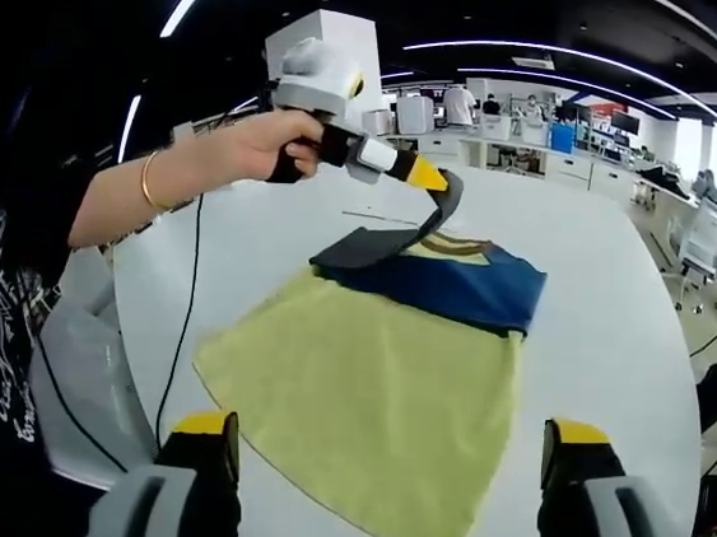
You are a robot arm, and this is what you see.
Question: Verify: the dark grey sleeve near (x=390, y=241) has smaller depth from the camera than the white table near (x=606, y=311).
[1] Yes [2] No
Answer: 2

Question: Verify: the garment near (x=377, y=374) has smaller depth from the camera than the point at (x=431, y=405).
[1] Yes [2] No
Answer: 2

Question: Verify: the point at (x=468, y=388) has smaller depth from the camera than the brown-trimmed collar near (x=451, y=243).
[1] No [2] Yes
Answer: 2

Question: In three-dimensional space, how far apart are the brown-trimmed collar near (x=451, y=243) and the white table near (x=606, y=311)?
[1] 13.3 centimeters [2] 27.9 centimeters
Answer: 2

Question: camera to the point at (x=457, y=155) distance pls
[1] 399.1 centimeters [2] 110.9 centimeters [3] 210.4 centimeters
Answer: 3

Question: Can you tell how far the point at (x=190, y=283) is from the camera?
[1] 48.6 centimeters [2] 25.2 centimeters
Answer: 1

